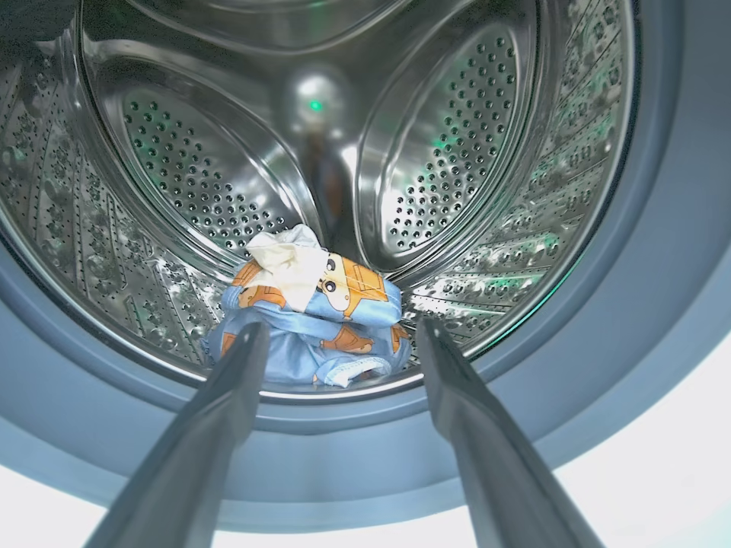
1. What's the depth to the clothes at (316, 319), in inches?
Approx. 10.0 in
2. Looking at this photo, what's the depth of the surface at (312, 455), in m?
Approx. 0.219 m
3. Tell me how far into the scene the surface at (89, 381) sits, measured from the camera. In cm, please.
Approx. 19.9 cm
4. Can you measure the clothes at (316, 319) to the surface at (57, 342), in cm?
Approx. 14.9 cm
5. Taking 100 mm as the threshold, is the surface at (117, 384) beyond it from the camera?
Yes
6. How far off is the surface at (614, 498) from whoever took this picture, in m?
Approx. 0.196 m
